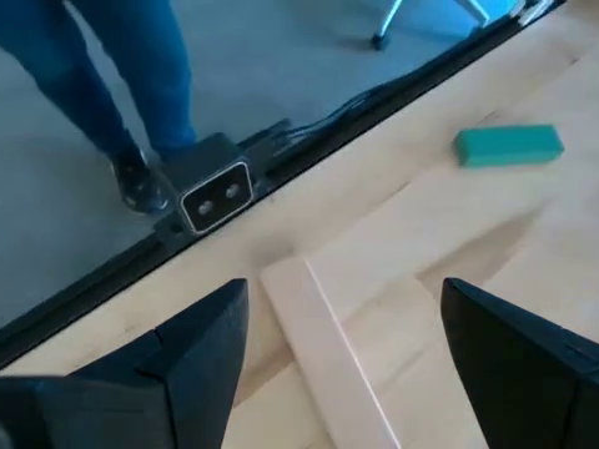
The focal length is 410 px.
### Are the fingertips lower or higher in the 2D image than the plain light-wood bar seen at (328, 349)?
higher

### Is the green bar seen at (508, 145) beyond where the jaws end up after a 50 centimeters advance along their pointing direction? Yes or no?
no

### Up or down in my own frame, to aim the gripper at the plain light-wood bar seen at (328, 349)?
down

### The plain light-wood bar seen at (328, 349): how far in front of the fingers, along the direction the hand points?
8.9 centimeters

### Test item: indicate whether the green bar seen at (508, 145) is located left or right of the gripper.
right

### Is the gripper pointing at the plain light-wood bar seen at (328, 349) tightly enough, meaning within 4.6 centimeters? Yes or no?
no

